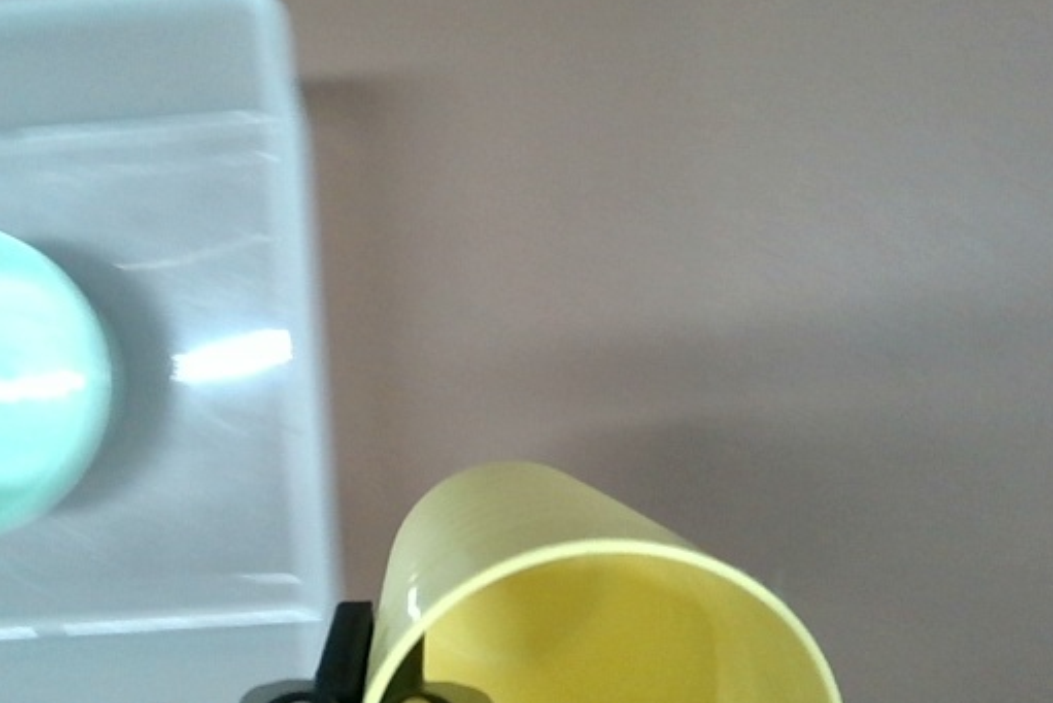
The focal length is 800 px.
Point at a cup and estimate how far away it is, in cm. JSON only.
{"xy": [625, 673], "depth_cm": 18.8}
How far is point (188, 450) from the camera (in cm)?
34.3
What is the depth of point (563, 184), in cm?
34.0
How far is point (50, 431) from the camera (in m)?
0.344
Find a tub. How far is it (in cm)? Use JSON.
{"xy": [174, 497], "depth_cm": 34.4}
